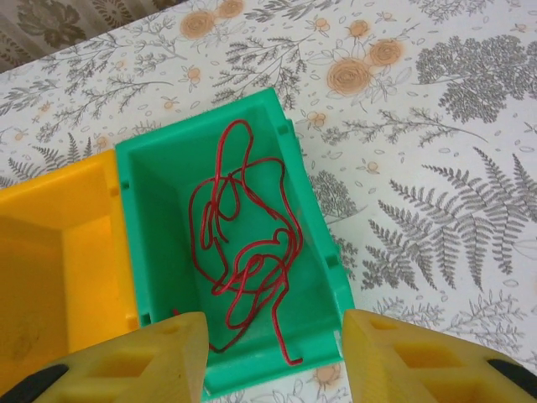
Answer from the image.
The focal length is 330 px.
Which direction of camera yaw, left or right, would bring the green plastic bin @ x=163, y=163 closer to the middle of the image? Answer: left
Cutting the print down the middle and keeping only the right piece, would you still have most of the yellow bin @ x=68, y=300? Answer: no
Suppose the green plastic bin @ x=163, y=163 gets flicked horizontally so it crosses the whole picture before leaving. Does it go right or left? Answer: right
